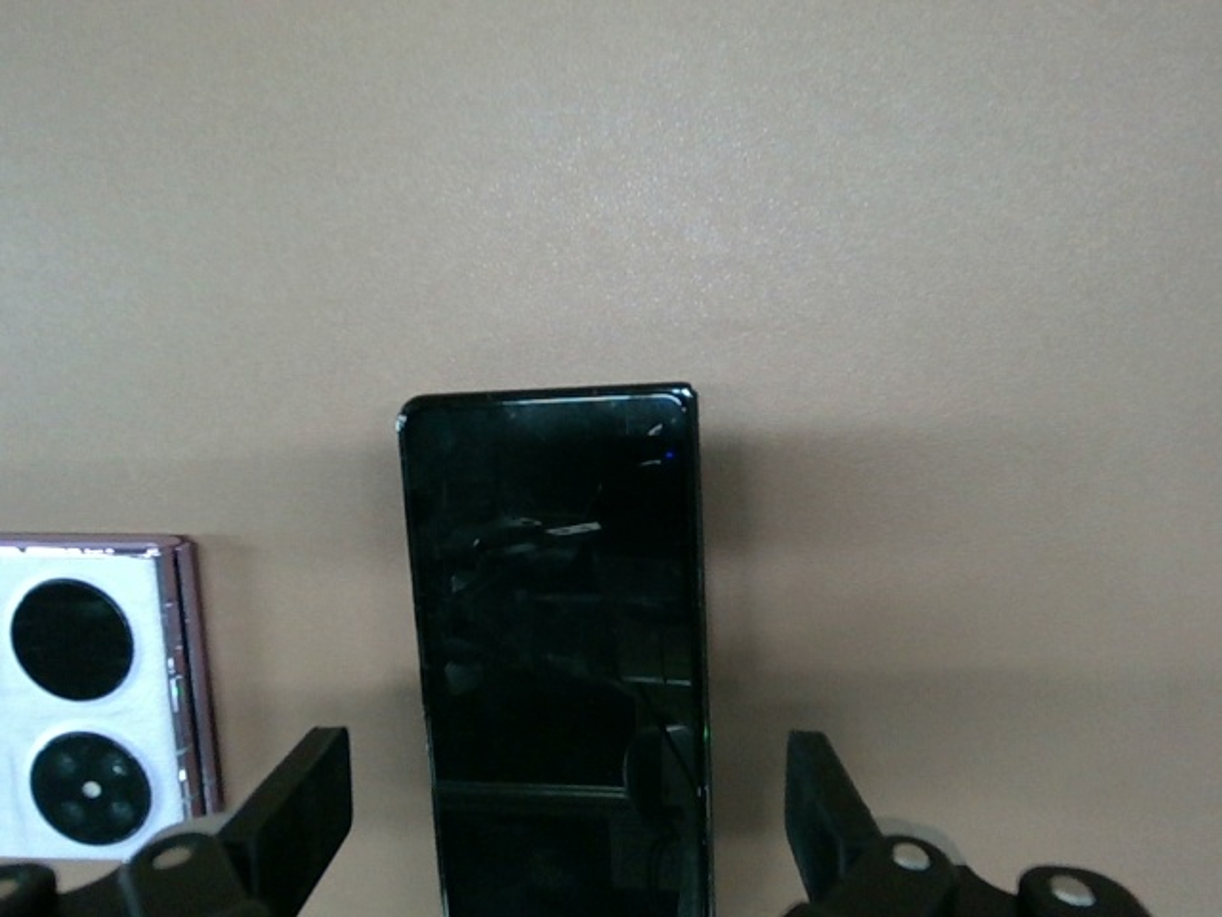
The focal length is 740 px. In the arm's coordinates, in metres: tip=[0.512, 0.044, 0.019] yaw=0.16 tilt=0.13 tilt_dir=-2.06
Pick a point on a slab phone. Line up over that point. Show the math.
Slab phone: at (556, 650)
Going straight down, the gripper lands at: (578, 716)
Gap right in the image: about -0.004 m
Gap up in the image: about 0.017 m
Image right, in the arm's axes = (cos(yaw), sin(yaw)) = (cos(0.16), sin(0.16)) = (0.987, 0.159)
Image up, in the arm's axes = (-sin(yaw), cos(yaw)) = (-0.159, 0.987)
Move = gap right * image right + gap up * image up = -0.004 * (0.987, 0.159) + 0.017 * (-0.159, 0.987) = (-0.007, 0.016) m
Goal = tip + move = (0.512, 0.044) + (-0.007, 0.016) = (0.505, 0.060) m
Length of the move = sqrt((-0.007)^2 + 0.016^2) = 0.017 m
Lined up to begin with (within 0.02 m)? 0.017 < 0.02, so yes
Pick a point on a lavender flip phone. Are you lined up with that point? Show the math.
Lavender flip phone: at (96, 696)
Going straight down, the gripper lands at: (578, 716)
Gap right in the image: about -0.122 m
Gap up in the image: about 0.003 m
Image right, in the arm's axes = (cos(yaw), sin(yaw)) = (cos(0.16), sin(0.16)) = (0.987, 0.159)
Image up, in the arm's axes = (-sin(yaw), cos(yaw)) = (-0.159, 0.987)
Move = gap right * image right + gap up * image up = -0.122 * (0.987, 0.159) + 0.003 * (-0.159, 0.987) = (-0.121, -0.016) m
Goal = tip + move = (0.512, 0.044) + (-0.121, -0.016) = (0.391, 0.028) m
Length of the move = sqrt((-0.121)^2 + (-0.016)^2) = 0.122 m
Lined up (within 0.02 m)? 0.122 >= 0.02, so no
